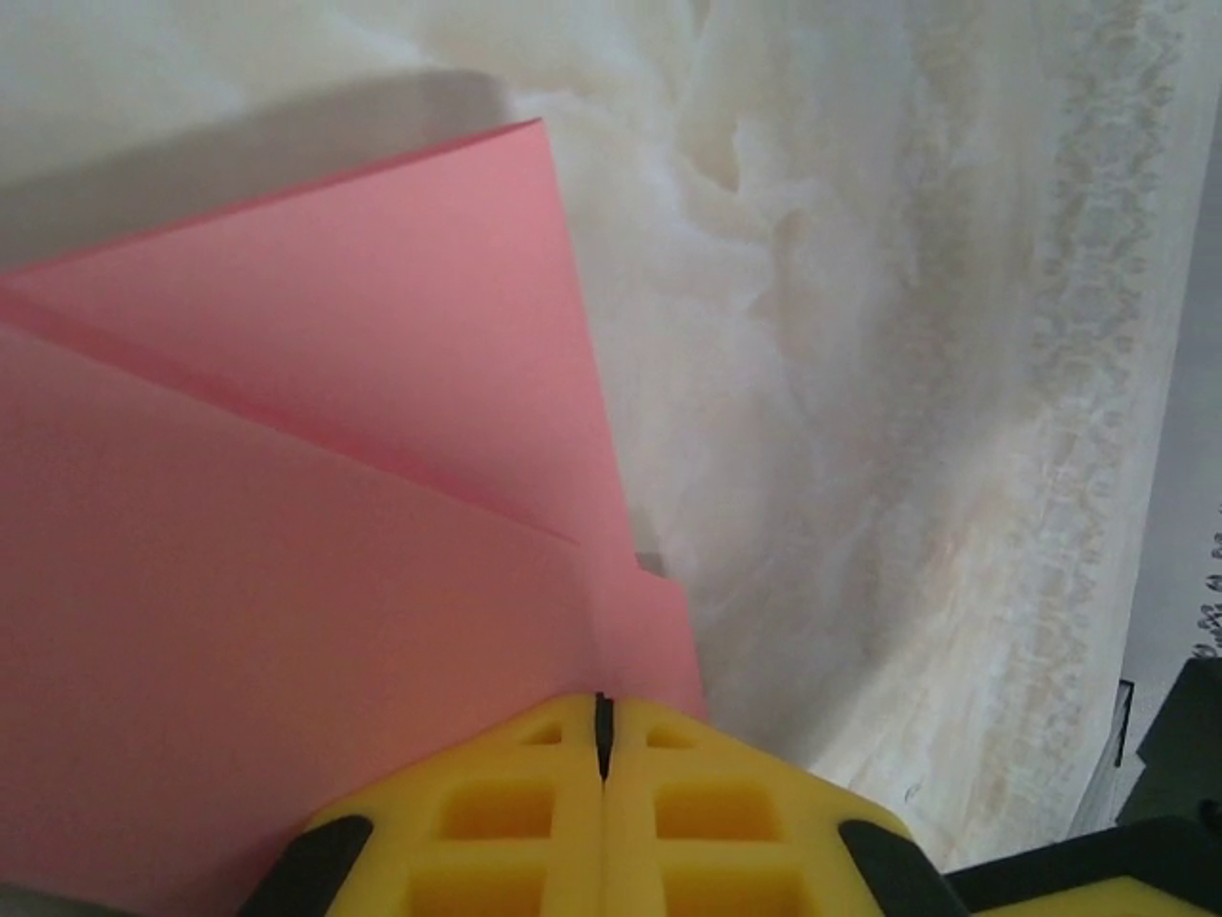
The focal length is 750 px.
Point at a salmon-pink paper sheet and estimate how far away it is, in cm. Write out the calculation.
Pixel: (316, 535)
Edge pixels: (189, 223), (356, 786)
Span in the image = sqrt((356 - 189)**2 + (786 - 223)**2) = 587 px
Actual span ~ 5.0 cm
Distance from the camera = focal length * actual span / span in the image = 750 * 5.0 / 587 = 6.4 cm
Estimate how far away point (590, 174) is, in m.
0.083
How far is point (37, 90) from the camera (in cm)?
4.7
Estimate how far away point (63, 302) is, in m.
0.048
